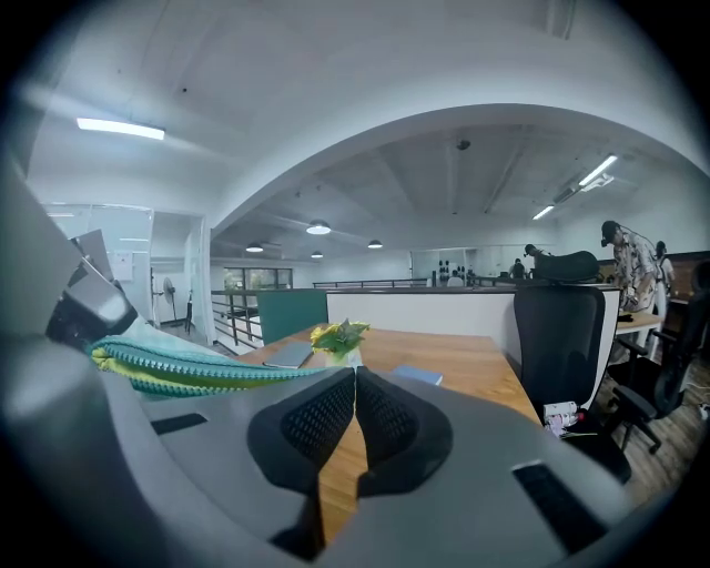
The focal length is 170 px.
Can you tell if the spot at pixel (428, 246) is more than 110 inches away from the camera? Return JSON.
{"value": true}
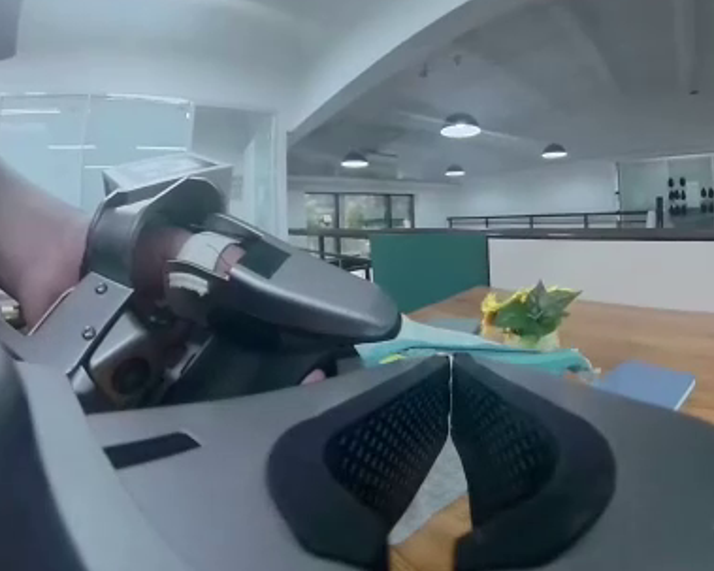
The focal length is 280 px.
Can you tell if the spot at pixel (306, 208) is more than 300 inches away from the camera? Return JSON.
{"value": false}
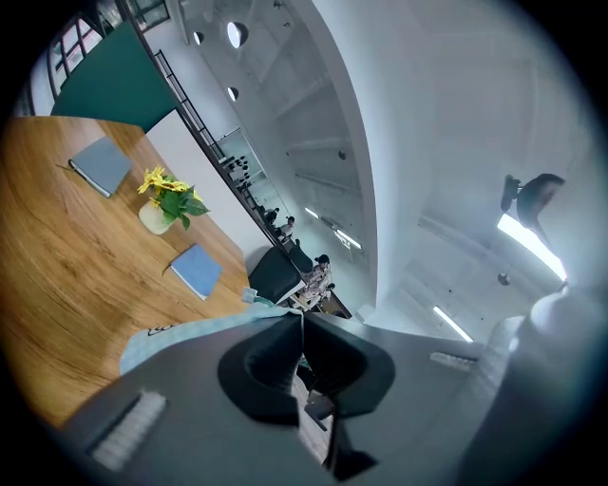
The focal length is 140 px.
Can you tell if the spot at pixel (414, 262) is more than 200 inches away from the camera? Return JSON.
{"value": false}
